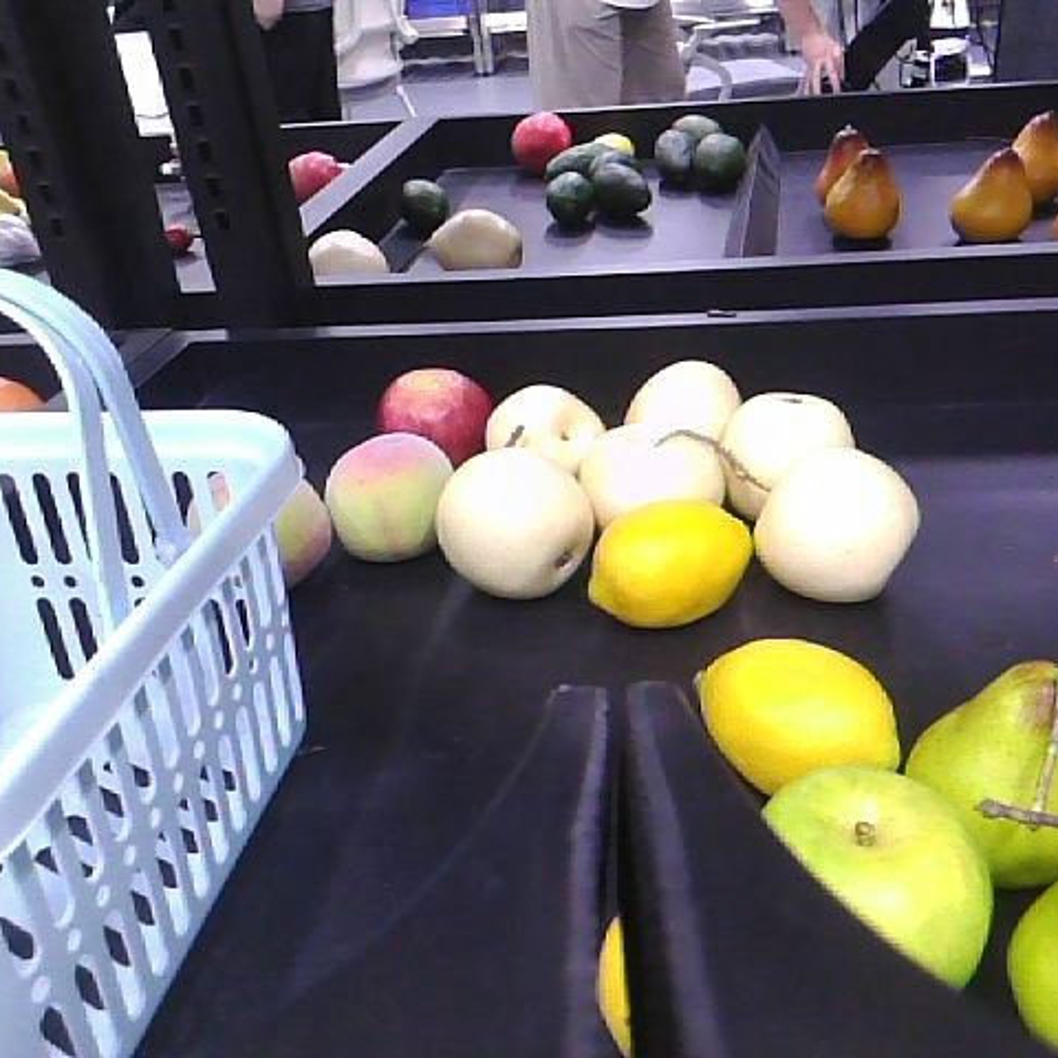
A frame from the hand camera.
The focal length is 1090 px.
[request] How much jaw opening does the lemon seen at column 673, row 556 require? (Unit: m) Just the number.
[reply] 0.081
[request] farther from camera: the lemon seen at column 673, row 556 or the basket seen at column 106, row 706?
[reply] lemon
